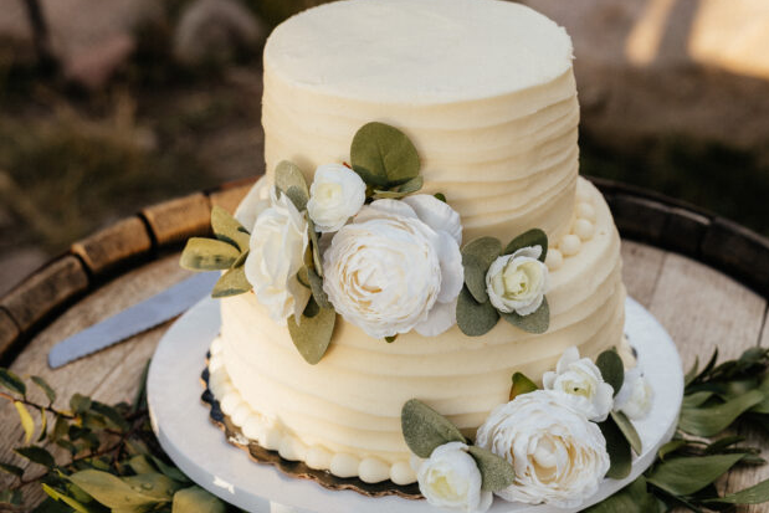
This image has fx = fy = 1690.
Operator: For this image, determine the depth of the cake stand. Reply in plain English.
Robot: I'd say 34.2 inches.
